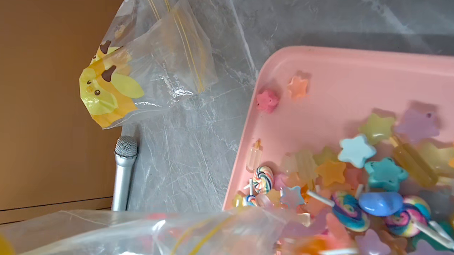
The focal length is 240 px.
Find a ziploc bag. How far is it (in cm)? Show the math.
Location: (133, 81)
Endpoints: (129, 42), (166, 109)
Size in the image = √((166 - 129)² + (109 - 42)²) = 77 px
True size ≈ 9.8 cm
Depth = focal length · true size / size in the image = 240 · 9.8 / 77 = 30.5 cm
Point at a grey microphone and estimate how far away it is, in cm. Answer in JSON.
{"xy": [126, 145], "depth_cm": 49.4}
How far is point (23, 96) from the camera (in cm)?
51.6
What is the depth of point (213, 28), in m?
0.335
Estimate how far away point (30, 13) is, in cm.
48.2
